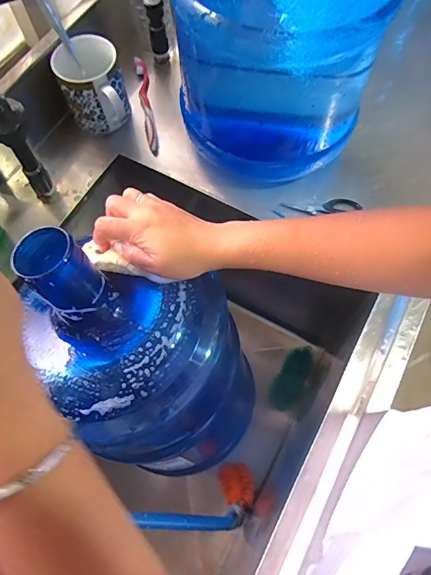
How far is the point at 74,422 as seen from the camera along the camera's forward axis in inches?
15.46

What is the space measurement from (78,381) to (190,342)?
111mm

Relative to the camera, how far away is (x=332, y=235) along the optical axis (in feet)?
1.229

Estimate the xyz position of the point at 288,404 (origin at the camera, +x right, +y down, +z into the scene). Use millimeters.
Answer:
(146, 232, 831)

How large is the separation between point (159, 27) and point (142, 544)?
689 mm

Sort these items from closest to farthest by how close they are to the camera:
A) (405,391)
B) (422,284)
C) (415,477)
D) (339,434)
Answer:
(415,477) → (422,284) → (339,434) → (405,391)

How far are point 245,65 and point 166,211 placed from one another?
0.786 ft

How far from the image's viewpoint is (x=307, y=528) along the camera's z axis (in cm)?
43.4

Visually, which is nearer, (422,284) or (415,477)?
(415,477)

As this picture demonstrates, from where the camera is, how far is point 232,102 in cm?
56.2

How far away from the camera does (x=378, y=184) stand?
620 millimetres

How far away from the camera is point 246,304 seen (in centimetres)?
90.6

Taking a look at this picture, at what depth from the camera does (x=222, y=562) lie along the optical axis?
28.68 inches

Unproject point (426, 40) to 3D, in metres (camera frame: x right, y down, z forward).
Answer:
(0.354, -0.414, 0.700)

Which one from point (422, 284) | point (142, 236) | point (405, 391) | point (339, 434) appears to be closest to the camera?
point (422, 284)

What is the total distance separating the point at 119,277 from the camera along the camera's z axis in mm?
431

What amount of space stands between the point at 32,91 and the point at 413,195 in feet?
1.881

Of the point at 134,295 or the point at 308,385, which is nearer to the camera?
the point at 134,295

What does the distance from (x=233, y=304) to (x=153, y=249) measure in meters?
0.521

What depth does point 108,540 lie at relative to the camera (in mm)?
224

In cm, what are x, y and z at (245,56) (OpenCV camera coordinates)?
(3.7, -28.2, 51.0)

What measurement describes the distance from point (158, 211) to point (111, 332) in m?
0.127

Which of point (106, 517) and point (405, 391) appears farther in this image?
point (405, 391)
